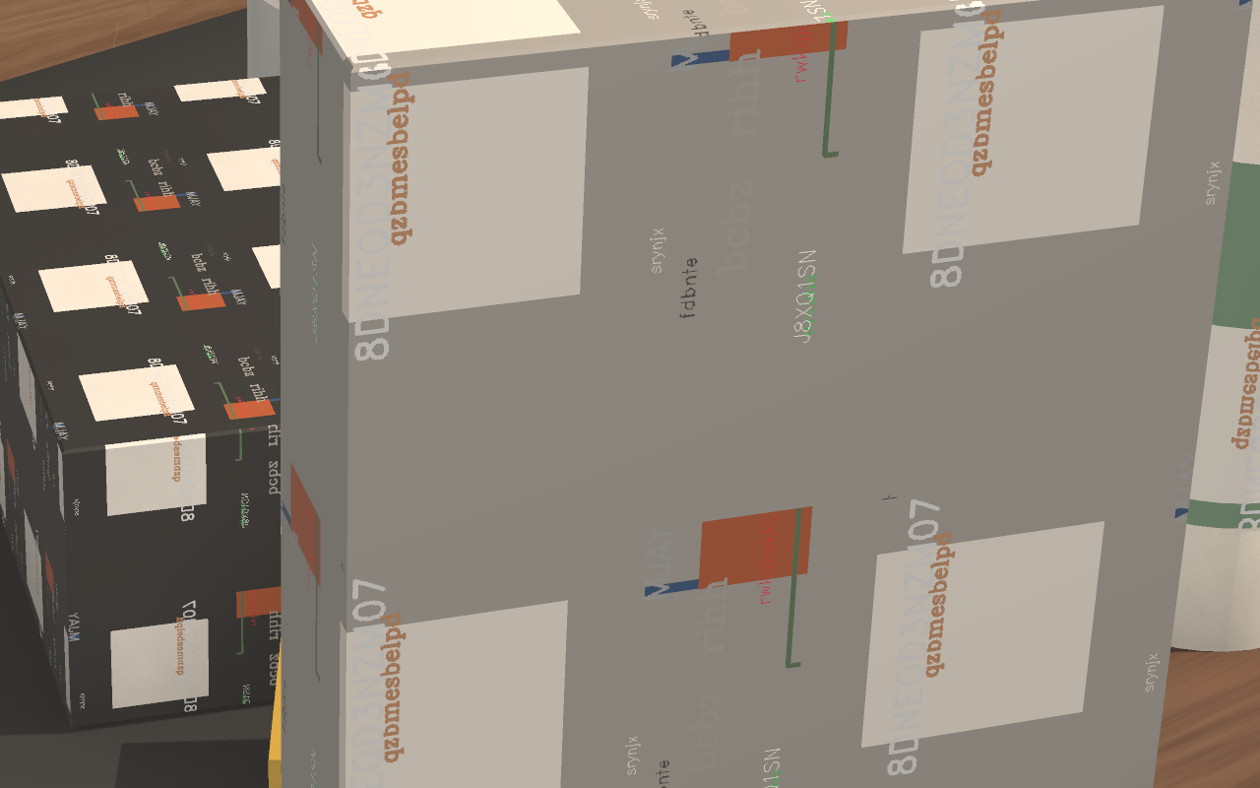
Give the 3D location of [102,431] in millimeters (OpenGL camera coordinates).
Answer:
(-134, -10, -1042)

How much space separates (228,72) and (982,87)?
0.64 m

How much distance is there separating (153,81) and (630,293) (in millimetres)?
620

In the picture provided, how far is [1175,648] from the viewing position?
113.1 cm

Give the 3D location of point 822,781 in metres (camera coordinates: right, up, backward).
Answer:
(0.043, -0.086, -0.907)

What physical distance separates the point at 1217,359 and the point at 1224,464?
0.03 meters

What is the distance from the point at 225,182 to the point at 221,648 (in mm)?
155

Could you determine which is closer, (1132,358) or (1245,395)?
(1132,358)

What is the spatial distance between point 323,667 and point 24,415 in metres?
0.25

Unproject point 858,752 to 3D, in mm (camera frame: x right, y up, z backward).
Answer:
(51, -79, -906)

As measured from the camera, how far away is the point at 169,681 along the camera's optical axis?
1077 mm

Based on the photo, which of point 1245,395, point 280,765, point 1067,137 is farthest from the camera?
point 1245,395

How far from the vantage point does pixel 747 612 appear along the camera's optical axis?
877mm

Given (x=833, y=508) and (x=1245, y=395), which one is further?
(x=1245, y=395)

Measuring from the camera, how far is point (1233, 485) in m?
1.10

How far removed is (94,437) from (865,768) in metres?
0.24

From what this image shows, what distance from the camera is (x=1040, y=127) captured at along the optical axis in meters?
0.84

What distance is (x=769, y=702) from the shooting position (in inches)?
35.09

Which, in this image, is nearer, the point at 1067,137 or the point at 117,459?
the point at 1067,137

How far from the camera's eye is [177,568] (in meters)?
1.06

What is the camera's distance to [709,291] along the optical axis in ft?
2.73

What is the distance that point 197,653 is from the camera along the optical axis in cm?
107.5

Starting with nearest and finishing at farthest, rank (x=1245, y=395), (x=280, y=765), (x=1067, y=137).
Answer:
(x=1067, y=137), (x=280, y=765), (x=1245, y=395)
